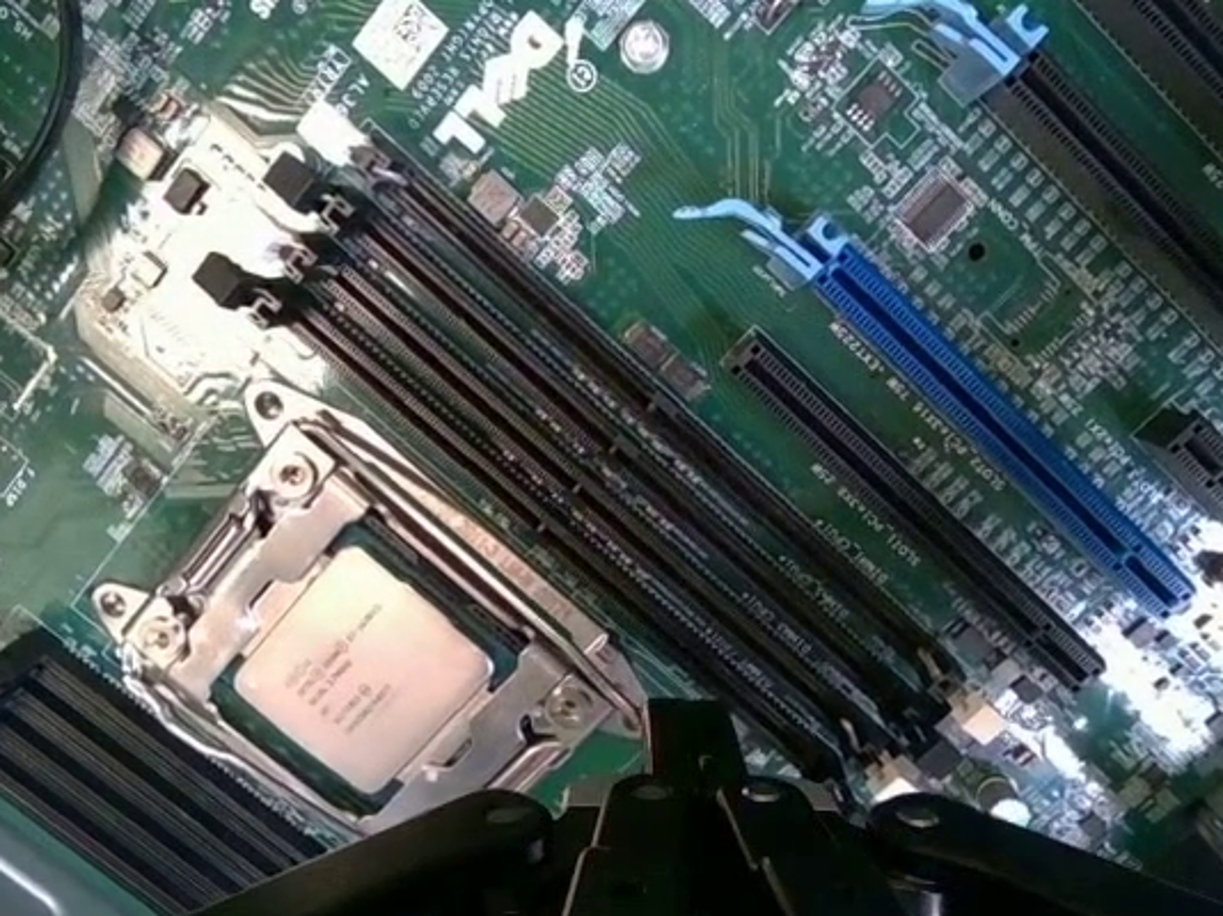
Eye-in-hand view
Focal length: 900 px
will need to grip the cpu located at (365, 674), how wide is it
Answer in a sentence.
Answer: In reality, the cpu located at (365, 674) is 3.7 centimeters wide.
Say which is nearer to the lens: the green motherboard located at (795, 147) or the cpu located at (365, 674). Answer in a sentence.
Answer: Between the green motherboard located at (795, 147) and the cpu located at (365, 674), the lens is nearest to the green motherboard.
